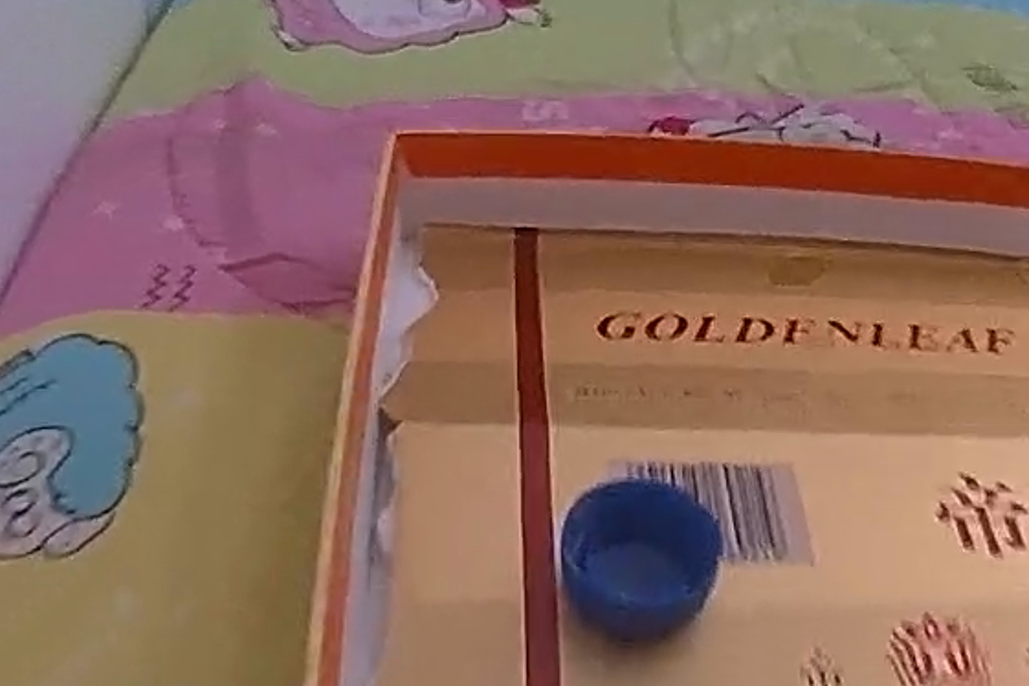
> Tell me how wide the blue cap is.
~3.0 cm
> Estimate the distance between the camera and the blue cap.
~22.0 cm
